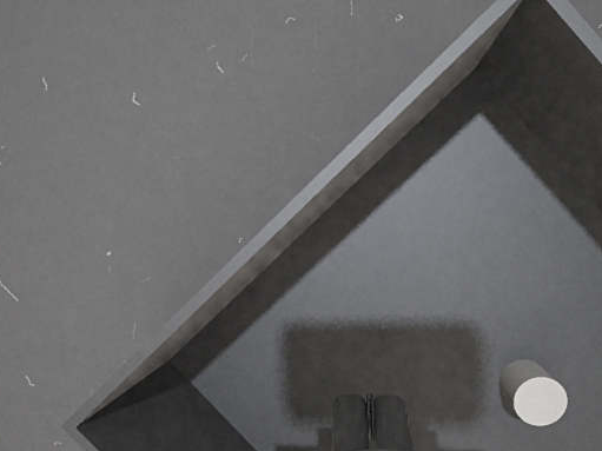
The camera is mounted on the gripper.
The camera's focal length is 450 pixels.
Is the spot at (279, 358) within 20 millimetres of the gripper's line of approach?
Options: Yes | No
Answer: No
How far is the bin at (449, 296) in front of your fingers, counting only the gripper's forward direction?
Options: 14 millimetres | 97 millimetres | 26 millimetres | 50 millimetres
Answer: 26 millimetres
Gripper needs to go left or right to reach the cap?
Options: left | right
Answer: right
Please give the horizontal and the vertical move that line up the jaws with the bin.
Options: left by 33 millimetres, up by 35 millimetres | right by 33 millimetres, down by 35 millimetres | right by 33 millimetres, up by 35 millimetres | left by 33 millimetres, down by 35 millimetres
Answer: right by 33 millimetres, up by 35 millimetres
